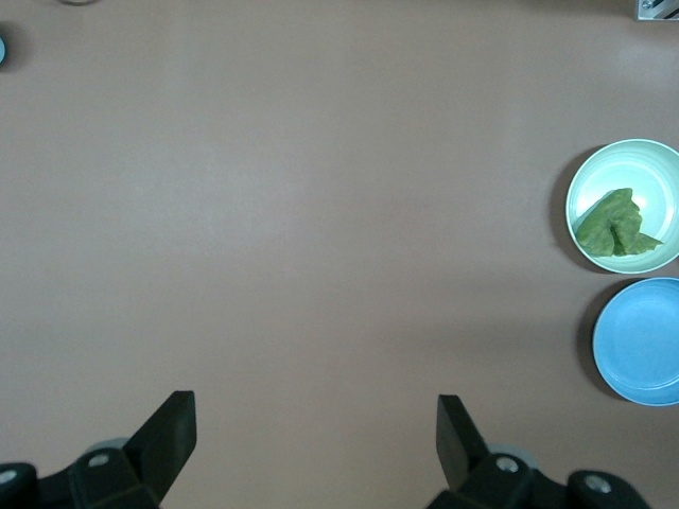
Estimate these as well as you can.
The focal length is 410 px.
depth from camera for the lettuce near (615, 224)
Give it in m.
The camera is 0.607 meters from the lettuce near (615, 224).

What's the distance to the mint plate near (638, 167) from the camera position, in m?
The mint plate near (638, 167) sits about 0.617 meters away.

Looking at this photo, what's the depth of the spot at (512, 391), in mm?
Its depth is about 645 millimeters.

